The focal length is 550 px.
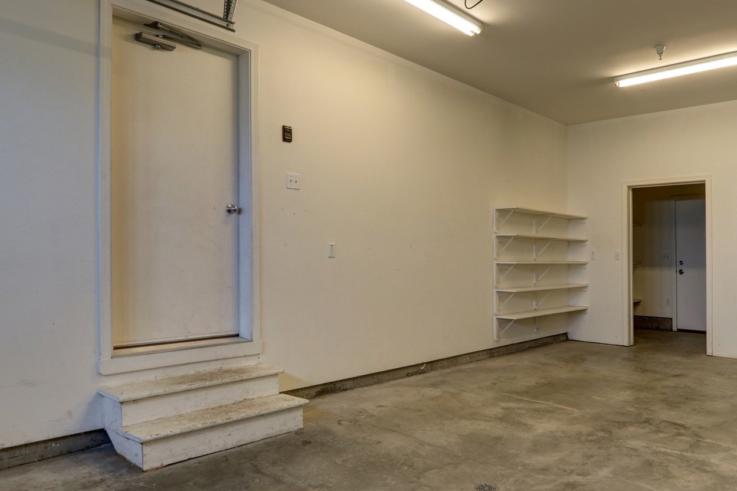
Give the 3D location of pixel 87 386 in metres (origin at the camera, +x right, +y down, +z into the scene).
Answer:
(-1.57, 0.80, 3.25)

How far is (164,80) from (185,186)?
70 centimetres

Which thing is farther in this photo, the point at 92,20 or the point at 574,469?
the point at 92,20

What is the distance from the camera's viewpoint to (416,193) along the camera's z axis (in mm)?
5210

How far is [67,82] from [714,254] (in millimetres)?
6282

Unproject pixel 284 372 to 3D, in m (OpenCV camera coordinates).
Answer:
(-0.61, 0.94, 4.11)

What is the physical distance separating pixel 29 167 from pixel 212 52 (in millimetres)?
1489

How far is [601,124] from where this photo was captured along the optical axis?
275 inches

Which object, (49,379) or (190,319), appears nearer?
(49,379)

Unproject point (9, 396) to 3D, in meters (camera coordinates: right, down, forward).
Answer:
(-1.84, 0.79, 3.02)

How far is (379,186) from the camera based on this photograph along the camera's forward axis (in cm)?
487

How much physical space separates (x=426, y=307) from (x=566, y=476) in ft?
8.96

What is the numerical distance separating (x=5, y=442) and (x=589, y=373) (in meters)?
4.48

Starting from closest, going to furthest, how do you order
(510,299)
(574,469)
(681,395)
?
(574,469)
(681,395)
(510,299)

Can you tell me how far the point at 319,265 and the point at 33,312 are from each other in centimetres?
190

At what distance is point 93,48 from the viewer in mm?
3358

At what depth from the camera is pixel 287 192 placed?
4.21 meters

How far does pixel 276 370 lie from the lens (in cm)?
370

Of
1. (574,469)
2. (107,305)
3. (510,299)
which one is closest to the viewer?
(574,469)

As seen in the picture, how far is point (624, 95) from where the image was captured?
589cm

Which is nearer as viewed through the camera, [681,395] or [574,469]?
[574,469]

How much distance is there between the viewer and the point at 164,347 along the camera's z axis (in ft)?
11.9

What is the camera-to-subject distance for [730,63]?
461 cm
